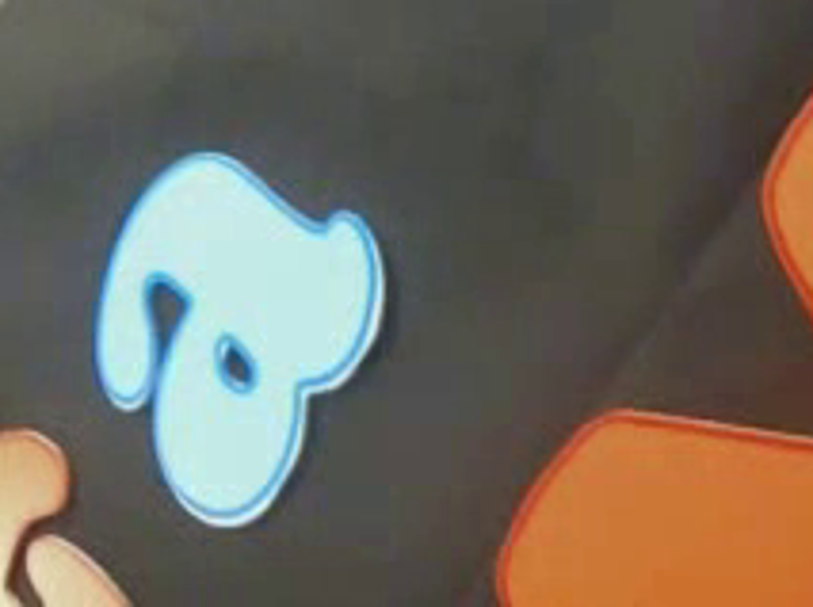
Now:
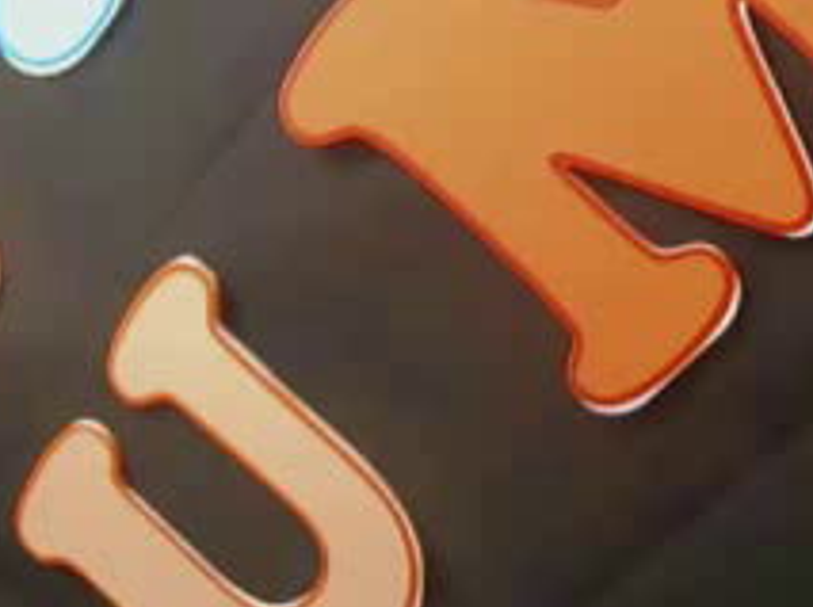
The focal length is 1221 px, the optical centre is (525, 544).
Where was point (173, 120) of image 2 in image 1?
[377, 580]
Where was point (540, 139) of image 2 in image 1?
out of view
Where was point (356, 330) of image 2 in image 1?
out of view
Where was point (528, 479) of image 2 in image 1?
out of view
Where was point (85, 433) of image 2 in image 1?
out of view
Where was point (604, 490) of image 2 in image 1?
out of view
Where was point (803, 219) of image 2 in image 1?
out of view
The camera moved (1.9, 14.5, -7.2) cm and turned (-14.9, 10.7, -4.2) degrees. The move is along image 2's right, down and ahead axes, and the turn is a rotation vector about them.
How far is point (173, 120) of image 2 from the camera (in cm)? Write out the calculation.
In image 1: (377, 580)
Lens distortion: too large to triangulate
Depth by eye ≈ 71.7 cm
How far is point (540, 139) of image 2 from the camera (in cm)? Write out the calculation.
In image 1: out of view, so can't triangulate
Depth by eye ≈ 63.9 cm
